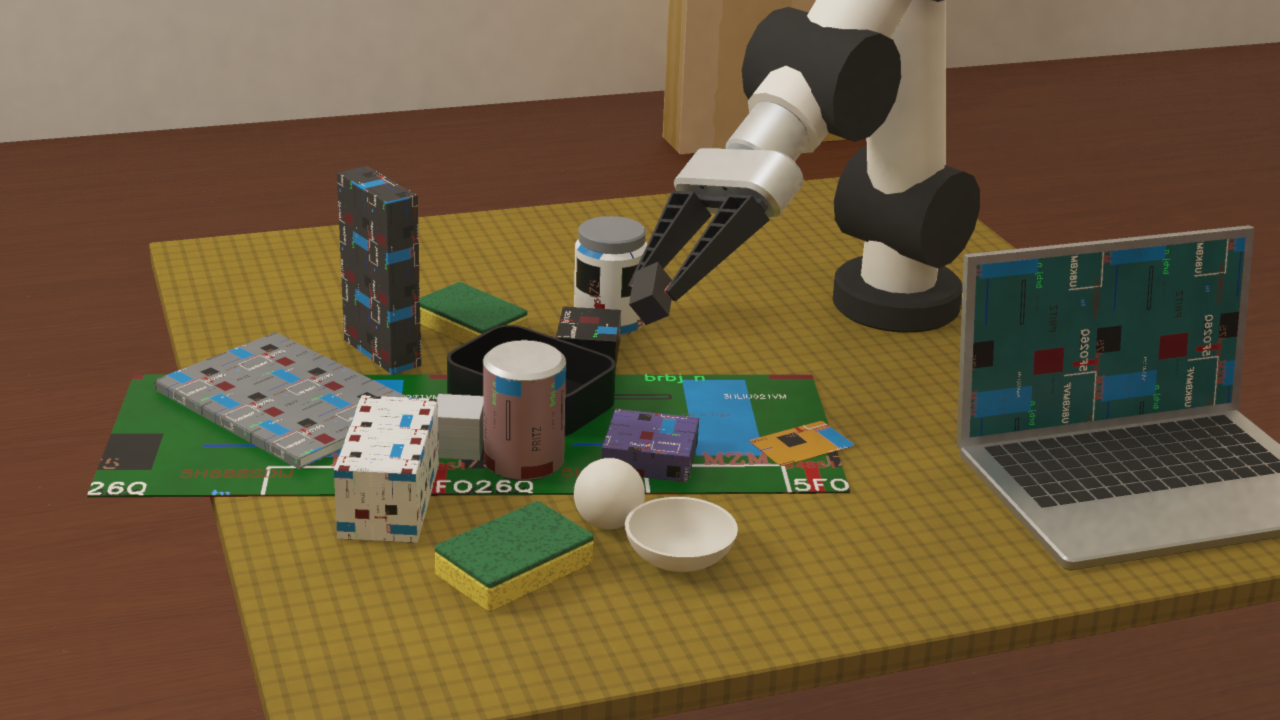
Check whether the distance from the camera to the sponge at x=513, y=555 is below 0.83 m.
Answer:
No.
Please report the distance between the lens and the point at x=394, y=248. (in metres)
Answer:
1.78 m.
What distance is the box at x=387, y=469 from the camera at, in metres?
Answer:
1.53 m.
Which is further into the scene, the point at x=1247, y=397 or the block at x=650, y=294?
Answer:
The point at x=1247, y=397.
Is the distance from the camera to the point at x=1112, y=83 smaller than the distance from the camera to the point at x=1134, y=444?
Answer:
No.
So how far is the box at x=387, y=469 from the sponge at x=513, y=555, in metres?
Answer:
0.13 m.
